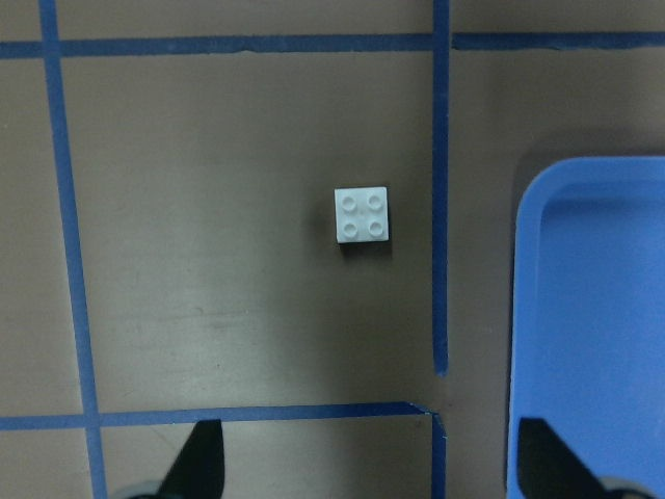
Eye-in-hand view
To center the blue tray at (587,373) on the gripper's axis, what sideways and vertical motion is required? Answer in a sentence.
You'd move 0.153m to the right and 0.039m down.
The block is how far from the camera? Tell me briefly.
Estimated at 0.295m.
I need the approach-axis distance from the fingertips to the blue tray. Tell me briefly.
0.151m along the approach axis.
